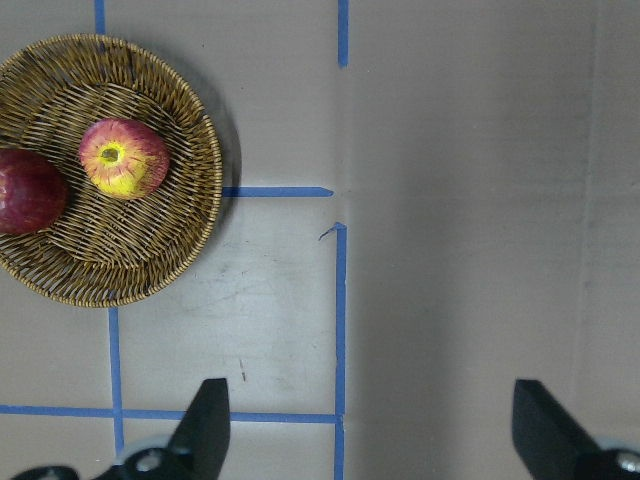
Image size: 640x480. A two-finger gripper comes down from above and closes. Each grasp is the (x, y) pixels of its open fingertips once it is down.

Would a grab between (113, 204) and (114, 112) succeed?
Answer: Yes

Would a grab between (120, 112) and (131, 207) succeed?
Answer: Yes

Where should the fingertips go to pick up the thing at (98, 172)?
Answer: [[128, 208], [131, 109]]

